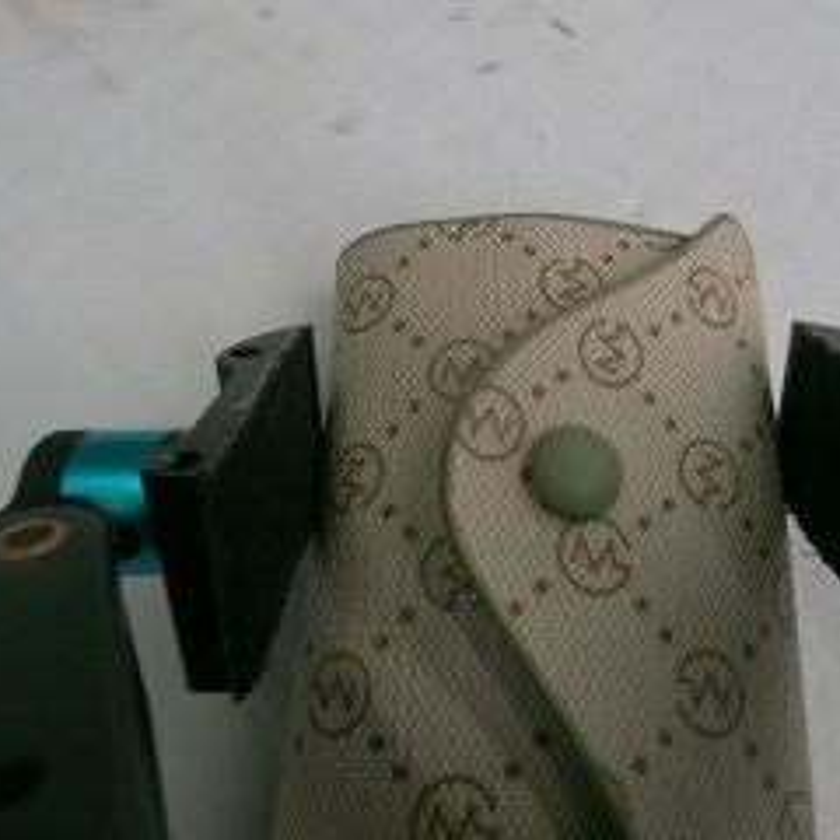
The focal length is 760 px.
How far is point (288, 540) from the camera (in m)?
0.086
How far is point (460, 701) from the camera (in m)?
0.078
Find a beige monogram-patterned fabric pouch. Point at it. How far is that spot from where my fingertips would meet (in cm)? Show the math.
Where the fingertips would meet: at (549, 463), depth: about 11.2 cm
Beige monogram-patterned fabric pouch: at (547, 680), depth: about 7.6 cm
Ahead = object depth - fingertip depth = 7.6 - 11.2 = -3.6 cm
Right of the fingertips: about -0.3 cm
Down from the fingertips: about 2.0 cm
Distance = sqrt(ahead^2 + right^2 + down^2) = sqrt((-3.6)^2 + (-0.3)^2 + 2.0^2) = 4.1 cm
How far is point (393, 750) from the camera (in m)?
0.077
